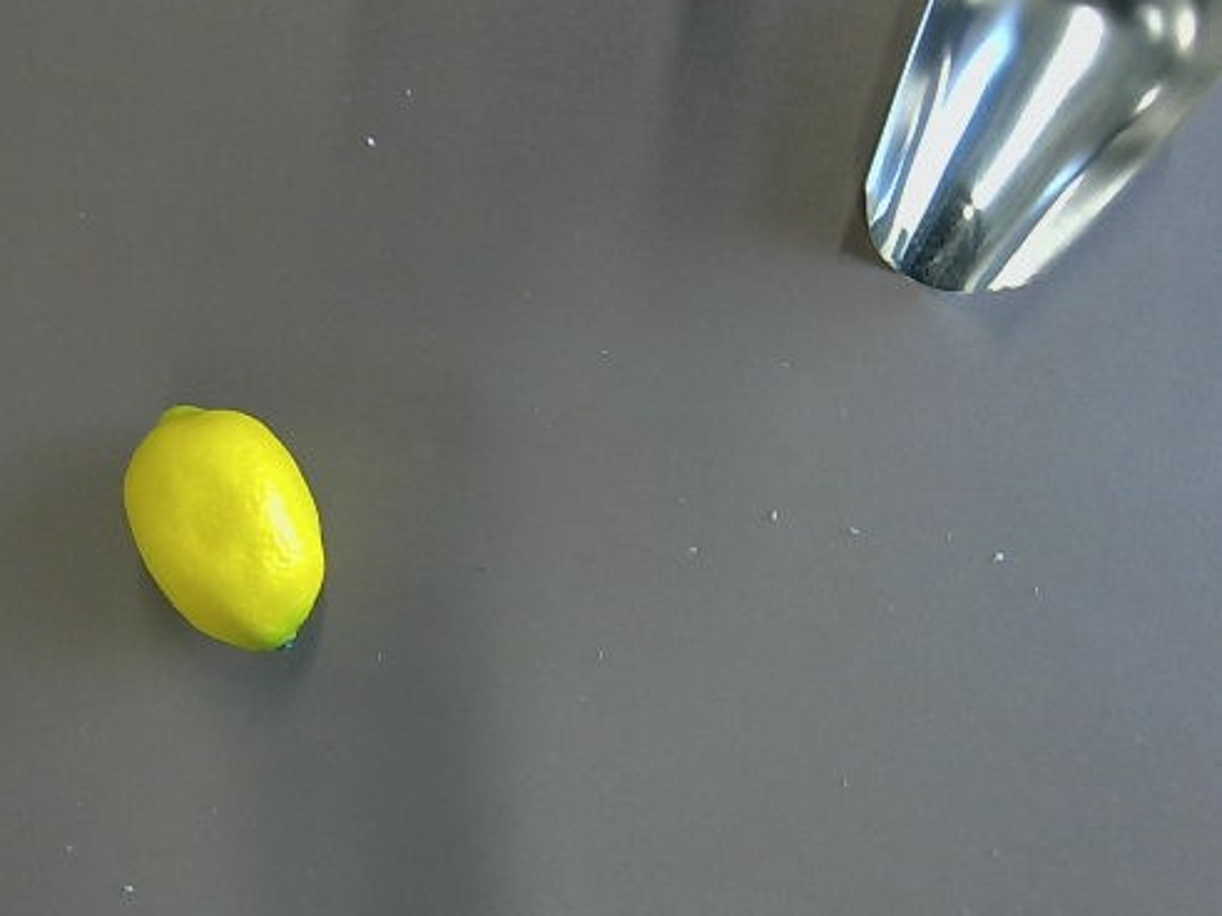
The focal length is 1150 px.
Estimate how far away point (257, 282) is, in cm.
44.6
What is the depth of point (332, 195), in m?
0.444
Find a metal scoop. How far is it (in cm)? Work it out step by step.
Location: (1083, 21)
Endpoints: (919, 27), (1175, 126)
Span in pixels = √((1175 − 919)² + (126 − 27)²) = 274 px
Physical span ≈ 9.1 cm
Depth = focal length × physical span / span in pixels = 1150 × 9.1 / 274 = 38.2 cm
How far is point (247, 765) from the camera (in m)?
0.445
